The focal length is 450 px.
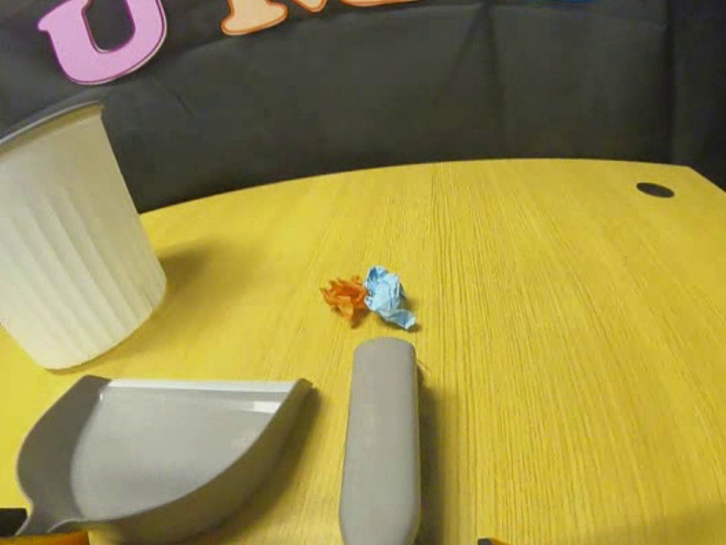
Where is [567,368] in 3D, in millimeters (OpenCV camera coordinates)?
(127, 59, 254)

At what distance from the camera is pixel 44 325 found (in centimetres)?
33.7

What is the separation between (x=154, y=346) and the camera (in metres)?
0.359

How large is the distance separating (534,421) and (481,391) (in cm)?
3.8

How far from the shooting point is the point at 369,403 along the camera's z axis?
19.2cm

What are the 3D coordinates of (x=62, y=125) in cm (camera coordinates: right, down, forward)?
(-23.0, -15.7, 29.0)

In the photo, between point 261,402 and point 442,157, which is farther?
point 442,157

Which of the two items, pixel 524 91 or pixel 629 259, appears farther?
pixel 524 91

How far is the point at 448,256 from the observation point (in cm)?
40.1

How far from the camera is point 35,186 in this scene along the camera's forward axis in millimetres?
282

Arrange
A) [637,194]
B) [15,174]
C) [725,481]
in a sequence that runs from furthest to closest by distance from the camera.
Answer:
1. [637,194]
2. [15,174]
3. [725,481]

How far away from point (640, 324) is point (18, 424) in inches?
20.64

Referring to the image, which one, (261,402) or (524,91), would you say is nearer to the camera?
(261,402)

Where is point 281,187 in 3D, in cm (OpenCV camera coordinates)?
(-11.9, -15.1, 67.6)

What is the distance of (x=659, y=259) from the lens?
14.04 inches

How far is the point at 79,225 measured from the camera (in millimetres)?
330

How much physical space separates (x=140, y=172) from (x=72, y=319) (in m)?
0.487

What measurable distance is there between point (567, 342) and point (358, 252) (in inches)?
8.77

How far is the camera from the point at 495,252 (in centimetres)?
39.6

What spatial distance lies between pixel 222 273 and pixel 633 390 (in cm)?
38.9

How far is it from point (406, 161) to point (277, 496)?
23.61 inches

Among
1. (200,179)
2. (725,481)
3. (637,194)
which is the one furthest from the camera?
(200,179)

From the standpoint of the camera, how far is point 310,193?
627 millimetres
